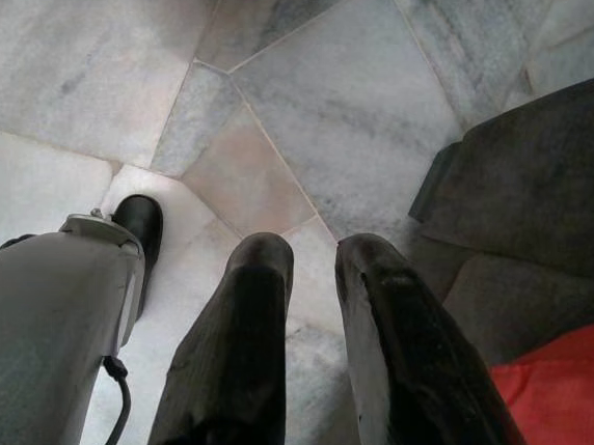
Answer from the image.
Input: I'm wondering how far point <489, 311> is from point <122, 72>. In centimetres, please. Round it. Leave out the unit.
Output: 56
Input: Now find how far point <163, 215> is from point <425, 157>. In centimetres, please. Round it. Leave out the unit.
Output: 43
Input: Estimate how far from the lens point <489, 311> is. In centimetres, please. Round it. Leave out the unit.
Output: 40
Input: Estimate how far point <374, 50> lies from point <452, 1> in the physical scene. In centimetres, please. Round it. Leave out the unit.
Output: 16
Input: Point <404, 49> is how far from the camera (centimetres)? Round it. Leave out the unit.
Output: 67
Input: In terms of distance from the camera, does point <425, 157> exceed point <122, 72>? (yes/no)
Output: Yes.
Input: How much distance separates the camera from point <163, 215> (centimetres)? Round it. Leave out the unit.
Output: 62
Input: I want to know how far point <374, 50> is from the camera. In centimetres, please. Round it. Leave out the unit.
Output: 66
